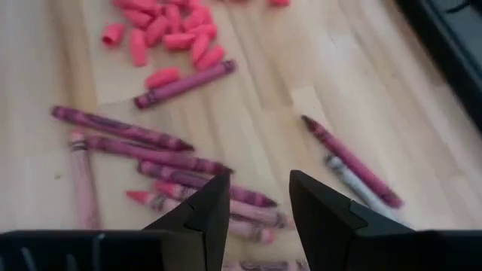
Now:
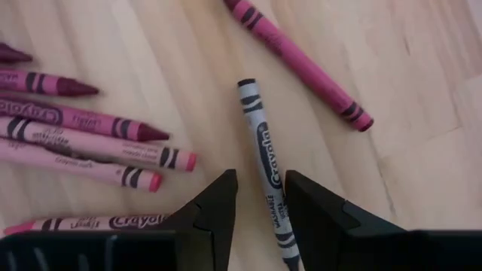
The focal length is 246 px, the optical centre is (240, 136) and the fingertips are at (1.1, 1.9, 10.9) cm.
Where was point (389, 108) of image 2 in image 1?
[415, 195]
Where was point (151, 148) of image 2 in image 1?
[269, 213]
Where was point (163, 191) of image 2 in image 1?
[275, 243]
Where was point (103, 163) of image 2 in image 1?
[239, 221]
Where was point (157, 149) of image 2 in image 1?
[273, 214]
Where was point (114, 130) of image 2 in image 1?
[246, 198]
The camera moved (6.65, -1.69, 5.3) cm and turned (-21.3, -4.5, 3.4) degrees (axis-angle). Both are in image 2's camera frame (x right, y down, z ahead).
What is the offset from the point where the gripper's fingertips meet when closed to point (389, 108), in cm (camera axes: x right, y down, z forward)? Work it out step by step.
Match in image 1: (415, 195)
Lens distortion: small
Corrected for the turn = (415, 195) rotated by (21.3, 4.5, -3.4) degrees = (444, 91)
Disparity in x = 444 - 389 = 55 px
Pixels from centre = 444 - 240 = 204 px
Depth = (focal length * move right - pixels from centre * move ahead) / disparity = (246 * 6.65 - 204 * 5.3) / 55 = (1635.9 - 1081.2) / 55 = 554.7 / 55 = 10.1 cm
Right of the camera = (x - centre x) * depth / focal length = (389 - 240) * 10.1 / 246 = 6.1 cm
Down from the camera = (y - centre y) * depth / focal length = (108 - 136) * 10.1 / 246 = -1.1 cm
From the fingertips = (right, down, depth) - fingertips = (6.1, -1.1, 10.1) - (1.1, 1.9, 10.9) = (5.0, -3.0, -0.8) cm
Between the fingers? no
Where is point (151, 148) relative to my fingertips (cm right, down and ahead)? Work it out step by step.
Match in image 1: (269, 213)
Lens distortion: small
Corrected for the turn = (269, 213) rotated by (21.3, 4.5, -3.4) degrees = (289, 117)
Disparity in x = 289 - 151 = 138 px
Pixels from centre = 289 - 240 = 49 px
Depth = (focal length * move right - pixels from centre * move ahead) / disparity = (246 * 6.65 - 49 * 5.3) / 138 = (1635.9 - 259.7) / 138 = 1376.2 / 138 = 10.0 cm
Right of the camera = (x - centre x) * depth / focal length = (151 - 240) * 10.0 / 246 = -3.6 cm
Down from the camera = (y - centre y) * depth / focal length = (148 - 136) * 10.0 / 246 = 0.5 cm
From the fingertips = (right, down, depth) - fingertips = (-3.6, 0.5, 10.0) - (1.1, 1.9, 10.9) = (-4.7, -1.4, -0.9) cm
Between the fingers? maybe
